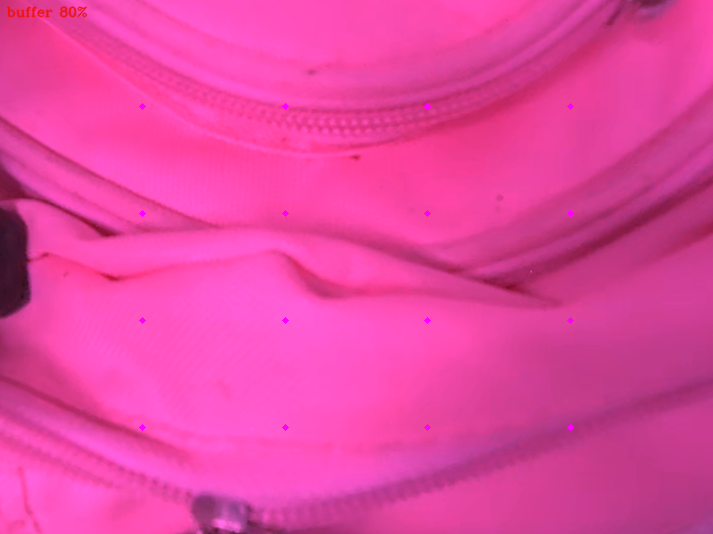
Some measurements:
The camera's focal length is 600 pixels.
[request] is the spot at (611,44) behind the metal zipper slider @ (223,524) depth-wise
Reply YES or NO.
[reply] YES
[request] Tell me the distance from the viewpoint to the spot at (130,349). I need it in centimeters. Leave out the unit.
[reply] 9.7
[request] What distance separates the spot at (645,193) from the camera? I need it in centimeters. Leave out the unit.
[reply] 11.1
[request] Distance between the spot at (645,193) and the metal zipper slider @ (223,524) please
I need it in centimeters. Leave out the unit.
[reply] 8.4
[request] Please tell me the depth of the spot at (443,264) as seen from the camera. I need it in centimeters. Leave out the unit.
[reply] 10.9
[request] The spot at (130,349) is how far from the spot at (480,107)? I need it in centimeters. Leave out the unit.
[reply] 7.1
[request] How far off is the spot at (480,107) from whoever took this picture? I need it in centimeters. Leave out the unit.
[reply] 11.0
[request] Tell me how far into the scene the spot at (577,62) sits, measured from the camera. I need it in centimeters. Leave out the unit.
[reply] 11.1
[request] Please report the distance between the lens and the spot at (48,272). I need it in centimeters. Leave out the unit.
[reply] 10.0
